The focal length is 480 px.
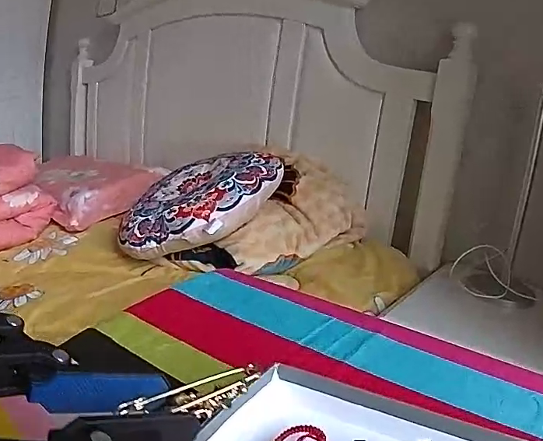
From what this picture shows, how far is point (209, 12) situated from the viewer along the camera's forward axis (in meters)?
1.35

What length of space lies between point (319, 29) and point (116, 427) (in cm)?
116.2

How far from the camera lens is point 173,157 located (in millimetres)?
1545

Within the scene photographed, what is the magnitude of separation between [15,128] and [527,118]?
2.14 m

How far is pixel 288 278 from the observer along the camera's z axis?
96.6cm

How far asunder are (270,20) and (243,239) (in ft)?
2.13

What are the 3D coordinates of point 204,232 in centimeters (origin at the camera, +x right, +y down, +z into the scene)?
(-12.6, 2.0, 89.5)

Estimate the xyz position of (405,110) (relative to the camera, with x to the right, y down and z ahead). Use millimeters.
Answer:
(291, -261, 1053)

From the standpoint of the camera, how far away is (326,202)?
1087mm

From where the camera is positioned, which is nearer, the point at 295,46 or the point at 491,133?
the point at 491,133

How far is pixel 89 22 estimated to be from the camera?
6.056ft

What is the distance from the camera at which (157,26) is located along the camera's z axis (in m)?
1.50

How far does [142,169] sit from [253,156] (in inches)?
22.78

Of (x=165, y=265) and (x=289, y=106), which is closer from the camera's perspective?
(x=165, y=265)

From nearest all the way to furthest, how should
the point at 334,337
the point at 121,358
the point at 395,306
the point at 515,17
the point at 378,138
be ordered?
1. the point at 121,358
2. the point at 334,337
3. the point at 395,306
4. the point at 515,17
5. the point at 378,138

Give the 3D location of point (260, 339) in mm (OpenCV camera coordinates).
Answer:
(-11, 109, 436)

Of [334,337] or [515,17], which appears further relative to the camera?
[515,17]

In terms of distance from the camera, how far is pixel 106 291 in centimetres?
89.9

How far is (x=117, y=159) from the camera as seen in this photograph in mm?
1752

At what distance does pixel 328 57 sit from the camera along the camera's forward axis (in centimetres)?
115.0

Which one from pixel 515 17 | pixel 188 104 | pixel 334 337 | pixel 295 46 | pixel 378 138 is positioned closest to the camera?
pixel 334 337

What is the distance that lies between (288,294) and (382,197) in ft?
2.18

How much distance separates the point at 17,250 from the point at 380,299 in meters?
0.91
